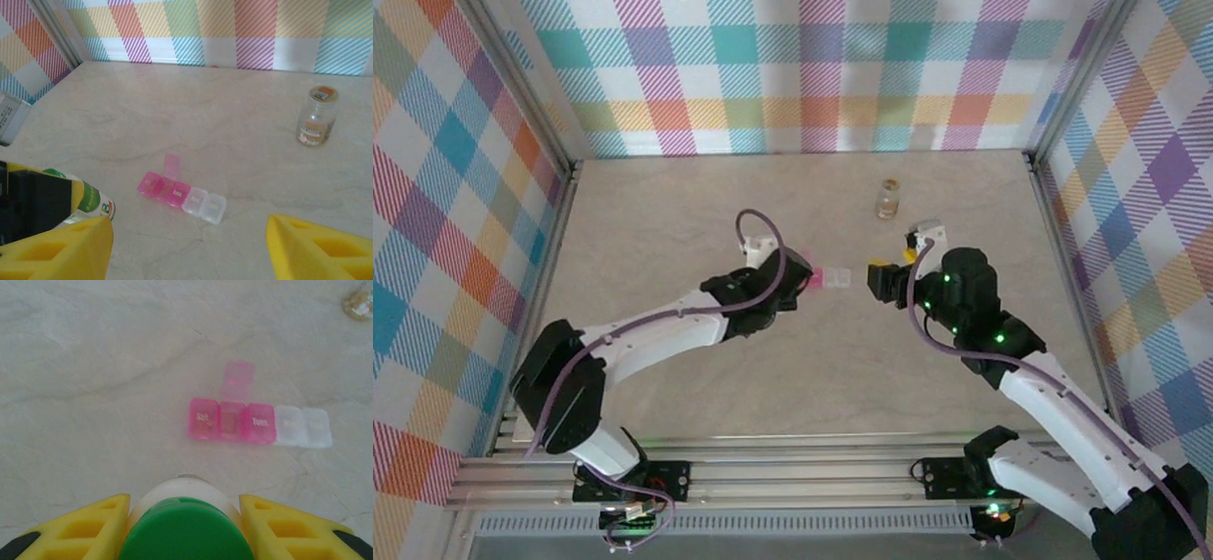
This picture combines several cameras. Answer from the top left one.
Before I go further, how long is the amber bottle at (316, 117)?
10 centimetres
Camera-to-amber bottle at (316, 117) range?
34 centimetres
